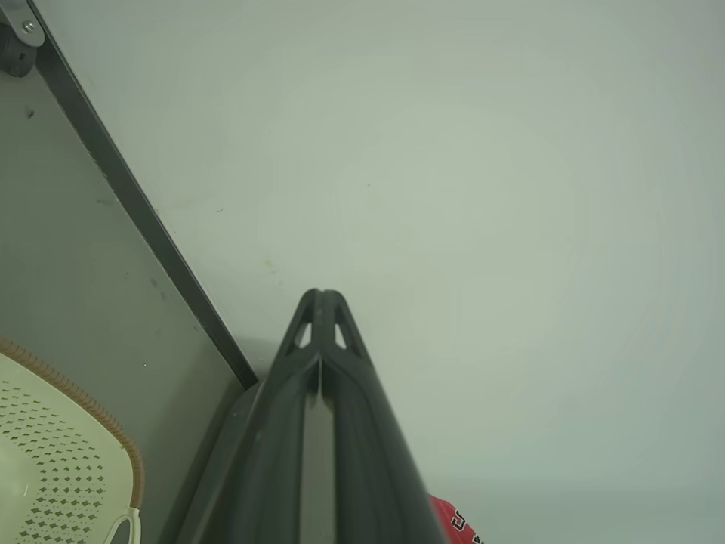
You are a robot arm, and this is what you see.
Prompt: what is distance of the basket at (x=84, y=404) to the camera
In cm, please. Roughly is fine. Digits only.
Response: 33

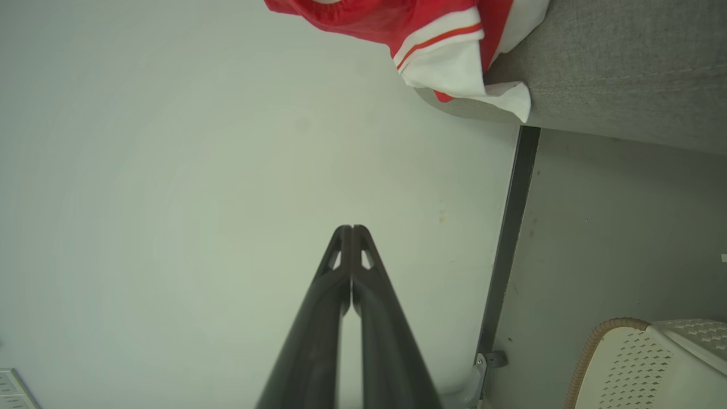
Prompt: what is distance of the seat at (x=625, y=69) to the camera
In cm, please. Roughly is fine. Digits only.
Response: 13

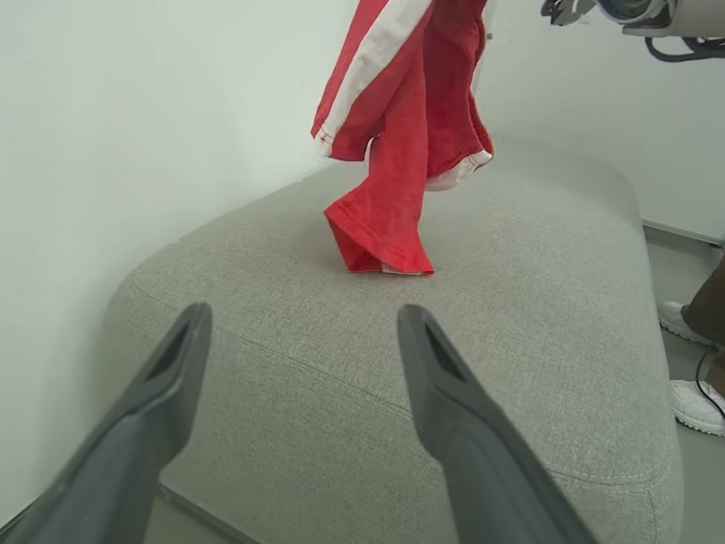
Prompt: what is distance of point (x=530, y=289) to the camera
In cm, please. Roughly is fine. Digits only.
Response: 49

